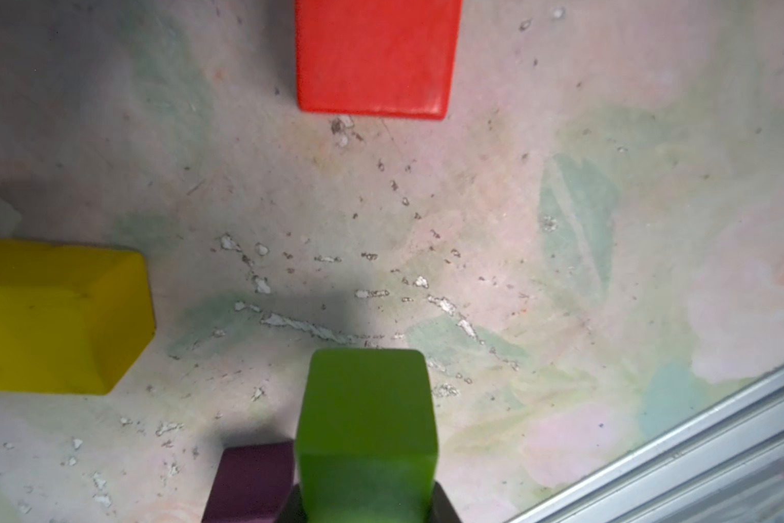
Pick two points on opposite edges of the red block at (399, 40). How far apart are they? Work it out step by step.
Physical span ≈ 2.8 cm
Edges: (295, 40), (457, 40)
Span in the image = 457 - 295 = 162 px
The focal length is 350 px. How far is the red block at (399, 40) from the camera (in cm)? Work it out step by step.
Depth = focal length · physical span / span in the image = 350 · 2.8 / 162 = 6.0 cm
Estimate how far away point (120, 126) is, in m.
0.086
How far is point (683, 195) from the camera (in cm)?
10.7
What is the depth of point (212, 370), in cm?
11.9
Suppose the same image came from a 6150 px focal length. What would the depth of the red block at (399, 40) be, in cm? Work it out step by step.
Depth = focal length · physical span / span in the image = 6150 · 2.8 / 162 = 106.3 cm
